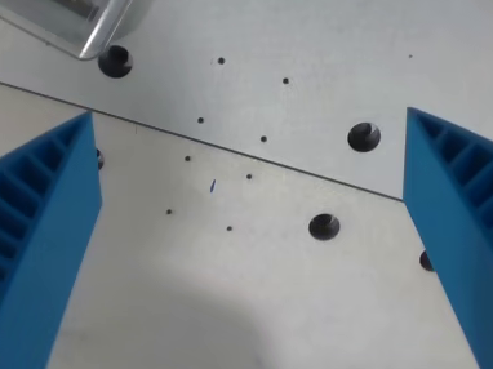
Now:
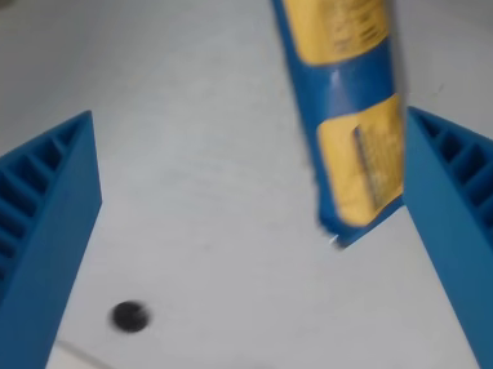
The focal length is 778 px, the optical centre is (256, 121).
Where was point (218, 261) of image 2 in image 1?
[421, 68]
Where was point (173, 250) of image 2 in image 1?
[381, 70]
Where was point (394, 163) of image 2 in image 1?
out of view
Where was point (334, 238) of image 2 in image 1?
out of view
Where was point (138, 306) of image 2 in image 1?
[366, 128]
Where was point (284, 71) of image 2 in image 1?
out of view
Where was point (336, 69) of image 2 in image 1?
out of view
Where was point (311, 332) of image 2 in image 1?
out of view
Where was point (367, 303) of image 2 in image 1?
out of view
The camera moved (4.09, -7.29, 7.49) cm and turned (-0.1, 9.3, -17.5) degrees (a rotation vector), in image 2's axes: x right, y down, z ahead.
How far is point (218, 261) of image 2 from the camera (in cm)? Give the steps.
Match in image 1: (421, 68)
Lens distortion: small
With the camera's turn undone = (421, 68) rotated by (0.1, -9.3, 17.5) degrees = (302, 100)
Shift in y = 100 - 261 = -161 px
Pixels from centre = 100 - 121 = -21 px
Depth = (focal length * move down - pixels from centre * move ahead) / shift = (778 * (-7.29) - (-21) * 7.49) / (-161) = (-5671.62 - (-157.29)) / (-161) = -5514.33 / (-161) = 34.3 cm
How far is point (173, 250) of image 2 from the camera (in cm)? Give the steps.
Match in image 1: (381, 70)
Lens distortion: small
With the camera's turn undone = (381, 70) rotated by (0.1, -9.3, 17.5) degrees = (265, 90)
Shift in y = 90 - 250 = -160 px
Pixels from centre = 90 - 121 = -31 px
Depth = (focal length * move down - pixels from centre * move ahead) / shift = (778 * (-7.29) - (-31) * 7.49) / (-160) = (-5671.62 - (-232.19)) / (-160) = -5439.43 / (-160) = 34.0 cm
